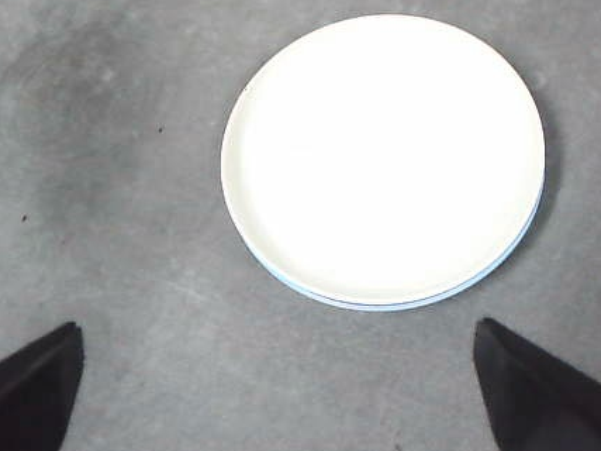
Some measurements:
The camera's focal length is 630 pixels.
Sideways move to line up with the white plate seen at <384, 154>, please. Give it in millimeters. 72 right
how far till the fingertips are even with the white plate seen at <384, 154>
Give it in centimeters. 30.8
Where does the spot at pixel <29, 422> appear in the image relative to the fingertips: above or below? below
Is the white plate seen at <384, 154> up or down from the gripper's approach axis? down
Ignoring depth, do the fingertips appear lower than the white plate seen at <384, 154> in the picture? yes
